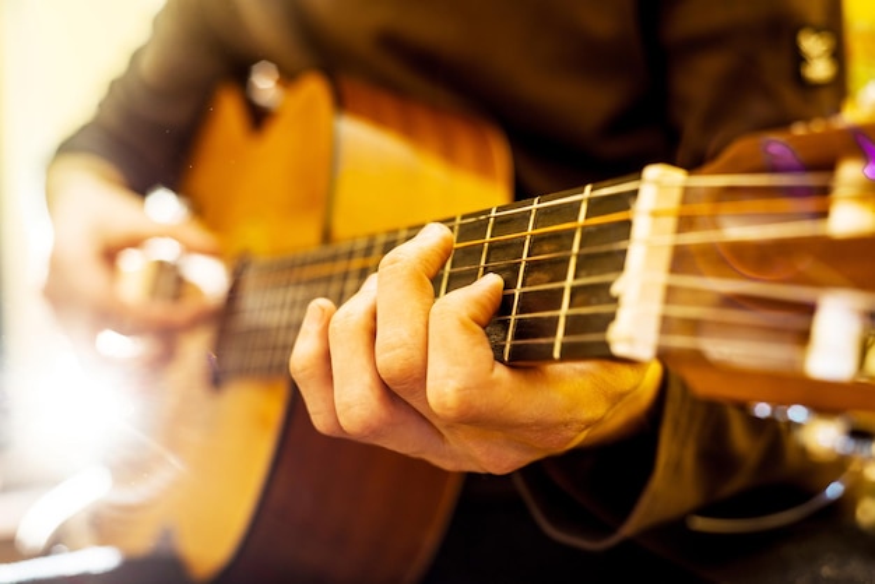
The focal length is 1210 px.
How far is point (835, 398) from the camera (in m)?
0.425
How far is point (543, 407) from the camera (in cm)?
43.4
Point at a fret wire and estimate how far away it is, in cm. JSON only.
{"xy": [570, 277], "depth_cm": 41.9}
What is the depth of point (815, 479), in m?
0.655
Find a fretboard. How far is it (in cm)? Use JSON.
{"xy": [498, 242], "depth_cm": 44.7}
